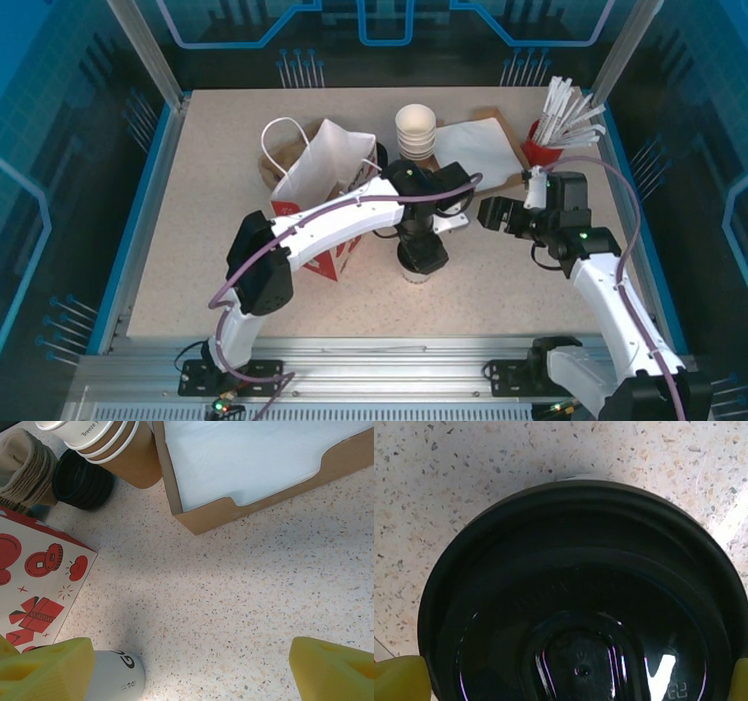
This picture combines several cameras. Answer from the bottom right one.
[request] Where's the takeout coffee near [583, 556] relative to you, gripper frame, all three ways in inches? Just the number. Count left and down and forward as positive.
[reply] [+0.0, -1.2, +0.1]
